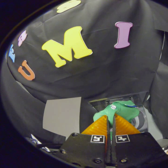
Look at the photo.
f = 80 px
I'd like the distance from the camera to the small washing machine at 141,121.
37.1 cm
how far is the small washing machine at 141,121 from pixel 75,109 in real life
48.9 cm
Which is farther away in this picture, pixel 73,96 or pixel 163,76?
pixel 73,96
